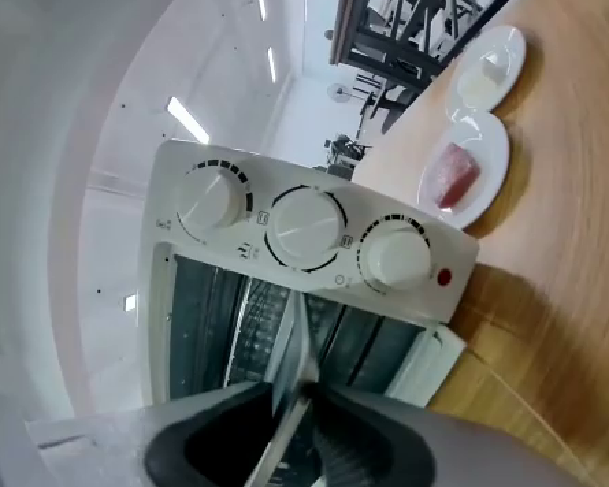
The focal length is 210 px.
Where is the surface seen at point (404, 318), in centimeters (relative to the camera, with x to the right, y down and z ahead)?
(7.9, 5.6, 14.6)

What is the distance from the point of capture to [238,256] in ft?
0.443

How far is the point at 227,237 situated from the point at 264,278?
38 millimetres

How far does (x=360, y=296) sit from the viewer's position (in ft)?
0.456

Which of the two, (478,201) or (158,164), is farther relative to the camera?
(478,201)

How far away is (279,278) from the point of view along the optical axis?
0.138 meters

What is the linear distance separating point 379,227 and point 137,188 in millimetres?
3649

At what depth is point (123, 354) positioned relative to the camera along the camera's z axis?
2365mm

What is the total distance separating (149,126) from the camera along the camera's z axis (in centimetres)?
254.0

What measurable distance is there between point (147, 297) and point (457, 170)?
32.0 centimetres

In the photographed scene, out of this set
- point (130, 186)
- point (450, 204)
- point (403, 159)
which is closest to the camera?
point (450, 204)

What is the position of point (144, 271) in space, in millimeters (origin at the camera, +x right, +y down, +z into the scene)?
(-123, 17, 134)

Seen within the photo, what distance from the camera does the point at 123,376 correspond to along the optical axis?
7.029 ft

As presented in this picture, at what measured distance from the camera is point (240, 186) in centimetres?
12.8

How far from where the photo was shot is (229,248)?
134mm

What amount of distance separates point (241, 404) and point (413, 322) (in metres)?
0.140

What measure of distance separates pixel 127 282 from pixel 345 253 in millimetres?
3760

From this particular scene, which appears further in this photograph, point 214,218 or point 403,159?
point 403,159

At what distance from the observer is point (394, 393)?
15.2 cm

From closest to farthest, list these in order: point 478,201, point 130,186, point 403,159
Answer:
1. point 478,201
2. point 403,159
3. point 130,186

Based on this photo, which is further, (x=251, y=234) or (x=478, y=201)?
(x=478, y=201)

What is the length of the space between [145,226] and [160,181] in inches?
1.37

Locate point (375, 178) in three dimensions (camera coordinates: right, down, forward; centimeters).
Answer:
(20.0, -18.7, 57.6)
